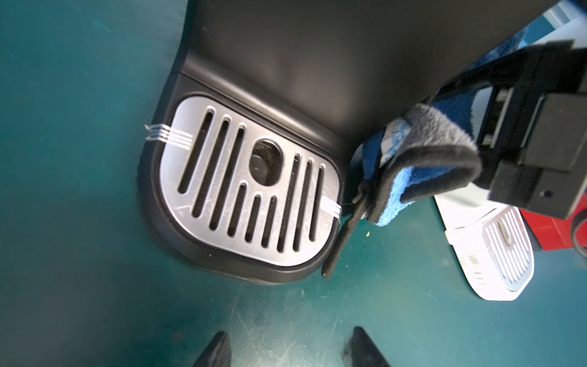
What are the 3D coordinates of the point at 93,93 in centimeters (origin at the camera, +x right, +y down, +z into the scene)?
(-9.9, -4.2, 11.8)

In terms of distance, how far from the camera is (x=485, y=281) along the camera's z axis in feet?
0.733

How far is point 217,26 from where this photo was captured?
0.109 metres

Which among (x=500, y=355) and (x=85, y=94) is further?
(x=500, y=355)

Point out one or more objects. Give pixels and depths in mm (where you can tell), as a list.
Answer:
- drip tray (246, 189): 130 mm
- blue cloth (431, 137)
- green counter (40, 223): 98 mm

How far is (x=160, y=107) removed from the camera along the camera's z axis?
124 mm

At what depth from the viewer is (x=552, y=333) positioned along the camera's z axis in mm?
291

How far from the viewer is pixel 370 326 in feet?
0.546

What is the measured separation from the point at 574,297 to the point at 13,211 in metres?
0.590

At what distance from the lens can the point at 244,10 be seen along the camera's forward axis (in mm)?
102

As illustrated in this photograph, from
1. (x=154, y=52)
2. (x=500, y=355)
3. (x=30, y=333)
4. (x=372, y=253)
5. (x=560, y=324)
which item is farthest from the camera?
(x=560, y=324)

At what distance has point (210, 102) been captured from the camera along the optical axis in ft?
0.425

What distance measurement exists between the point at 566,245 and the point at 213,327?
425mm

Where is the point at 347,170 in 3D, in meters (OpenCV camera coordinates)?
(0.037, -0.008, 0.167)

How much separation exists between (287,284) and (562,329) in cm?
39.7

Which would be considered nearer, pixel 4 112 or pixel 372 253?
pixel 4 112

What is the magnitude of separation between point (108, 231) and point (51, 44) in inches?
3.50

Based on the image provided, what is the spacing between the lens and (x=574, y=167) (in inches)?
3.94
